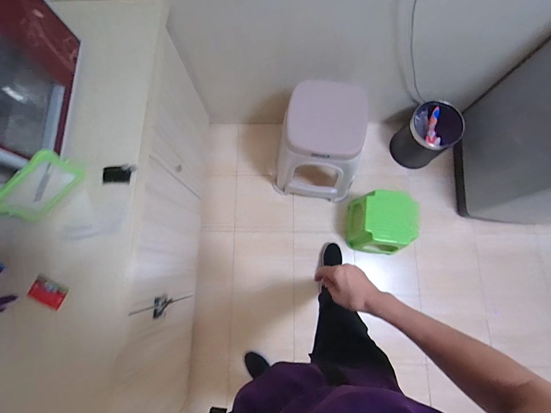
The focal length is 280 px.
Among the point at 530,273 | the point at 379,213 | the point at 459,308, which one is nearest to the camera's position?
the point at 379,213

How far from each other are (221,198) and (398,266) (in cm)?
89.7

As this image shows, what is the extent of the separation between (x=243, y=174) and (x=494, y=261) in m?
1.32

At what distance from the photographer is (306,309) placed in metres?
1.26

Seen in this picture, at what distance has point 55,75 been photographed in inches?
26.73

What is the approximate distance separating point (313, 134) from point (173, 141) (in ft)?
1.60

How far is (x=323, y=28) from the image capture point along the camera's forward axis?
105.7 centimetres

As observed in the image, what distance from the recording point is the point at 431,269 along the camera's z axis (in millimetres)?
1231

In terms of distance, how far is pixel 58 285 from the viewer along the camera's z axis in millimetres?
638

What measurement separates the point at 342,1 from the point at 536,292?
5.159ft

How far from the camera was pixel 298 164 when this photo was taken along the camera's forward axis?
104.3 centimetres

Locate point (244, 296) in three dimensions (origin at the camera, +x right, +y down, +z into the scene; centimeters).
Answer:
(-13.8, 40.9, 127.5)

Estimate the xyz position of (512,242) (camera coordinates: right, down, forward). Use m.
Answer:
(1.075, 0.161, 1.279)

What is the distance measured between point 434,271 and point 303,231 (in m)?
0.59

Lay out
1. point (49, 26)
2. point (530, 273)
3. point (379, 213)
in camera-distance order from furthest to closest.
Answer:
1. point (530, 273)
2. point (379, 213)
3. point (49, 26)

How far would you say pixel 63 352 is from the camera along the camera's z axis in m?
0.69

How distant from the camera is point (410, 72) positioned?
42.09 inches

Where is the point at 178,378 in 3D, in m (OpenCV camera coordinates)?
(-0.357, 0.633, 1.034)

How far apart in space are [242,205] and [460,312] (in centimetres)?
106.9

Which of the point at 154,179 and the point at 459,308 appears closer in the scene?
the point at 154,179

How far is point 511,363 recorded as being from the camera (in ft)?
1.15

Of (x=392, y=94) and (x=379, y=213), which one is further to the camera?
(x=392, y=94)
